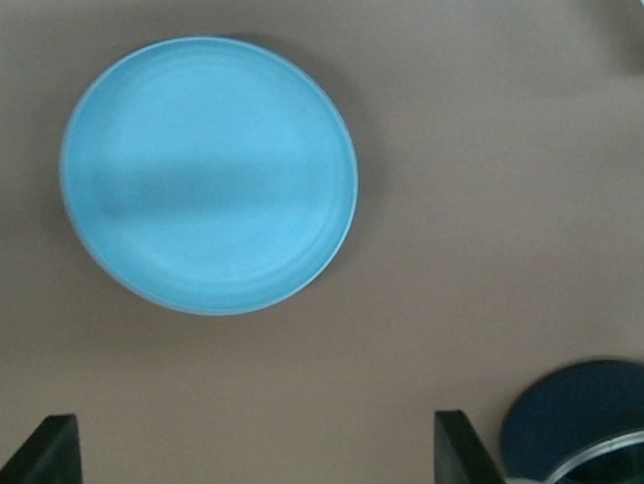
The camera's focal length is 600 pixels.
Depth to the blue plate at pixel (210, 176), please.

0.418 metres

From this vantage point, how far off is the spot at (230, 371)?

0.500 metres

What's the camera depth reading for the spot at (8, 34)?

0.374 metres

Where along the depth axis is the spot at (332, 250), counting from the camera?

0.439 metres

Looking at this photo, would you say the spot at (117, 199) is nearer to the camera than the spot at (14, 445)? (Y/N)

Y

Please tell me the depth of the spot at (270, 283) as seen from the camera.

0.451 metres

